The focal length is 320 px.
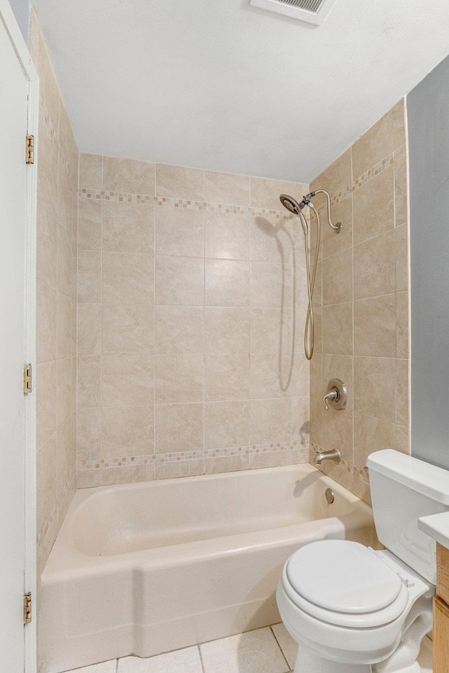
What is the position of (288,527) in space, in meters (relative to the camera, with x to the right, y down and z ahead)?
(0.28, 0.85, 1.40)

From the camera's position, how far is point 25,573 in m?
1.00

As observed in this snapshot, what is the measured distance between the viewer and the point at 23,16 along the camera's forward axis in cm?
93

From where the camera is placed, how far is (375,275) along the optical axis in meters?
1.53

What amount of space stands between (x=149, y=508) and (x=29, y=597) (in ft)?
2.64

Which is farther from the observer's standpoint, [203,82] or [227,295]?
[227,295]

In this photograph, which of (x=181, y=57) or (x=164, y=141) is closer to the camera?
(x=181, y=57)

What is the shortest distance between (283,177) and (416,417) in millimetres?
1604

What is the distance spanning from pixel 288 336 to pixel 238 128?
120 cm

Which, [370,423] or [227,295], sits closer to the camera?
[370,423]

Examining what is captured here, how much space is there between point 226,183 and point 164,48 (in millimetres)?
881

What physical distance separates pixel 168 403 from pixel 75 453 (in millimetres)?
567

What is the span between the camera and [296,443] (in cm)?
208

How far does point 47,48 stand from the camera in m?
1.14

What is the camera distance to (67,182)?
4.96 ft

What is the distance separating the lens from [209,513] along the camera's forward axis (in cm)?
186

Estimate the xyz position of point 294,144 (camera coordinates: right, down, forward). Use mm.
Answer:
(371, -1023, 1692)

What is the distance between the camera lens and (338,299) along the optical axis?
1.80m

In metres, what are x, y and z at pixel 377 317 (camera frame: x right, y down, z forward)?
(0.73, -0.09, 1.51)

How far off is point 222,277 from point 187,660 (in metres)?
1.77

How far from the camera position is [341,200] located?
178cm

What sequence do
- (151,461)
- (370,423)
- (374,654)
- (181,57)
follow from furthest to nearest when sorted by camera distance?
(151,461) → (370,423) → (181,57) → (374,654)

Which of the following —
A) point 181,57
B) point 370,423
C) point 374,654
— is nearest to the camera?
point 374,654
